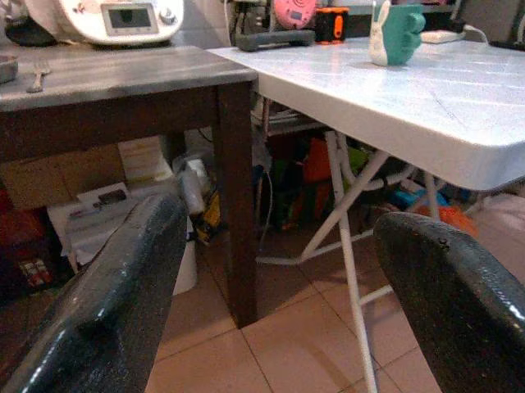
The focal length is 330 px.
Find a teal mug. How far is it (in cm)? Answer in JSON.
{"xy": [396, 28], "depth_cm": 54.6}
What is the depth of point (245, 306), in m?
0.92
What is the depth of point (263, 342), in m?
0.92
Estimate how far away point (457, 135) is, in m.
0.29
